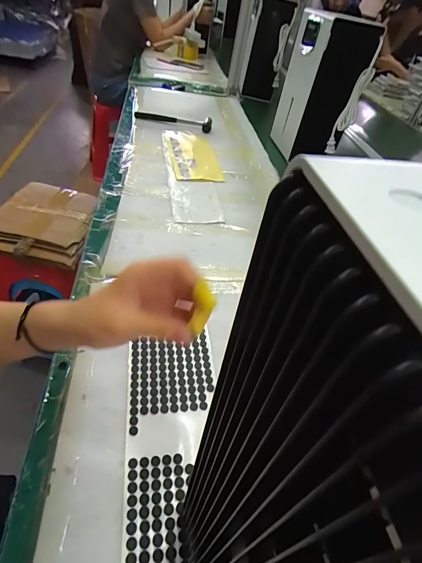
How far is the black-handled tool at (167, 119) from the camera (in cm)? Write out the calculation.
Opposite edges: (134, 117), (212, 124)
True size parallel to the image plane ~ 25.0 cm
Size in the image = sqrt((212 - 134)**2 + (124 - 117)**2) = 78 px
Focal length ~ 330 px
Distance from the camera = focal length * true size / size in the image = 330 * 25.0 / 78 = 105.8 cm
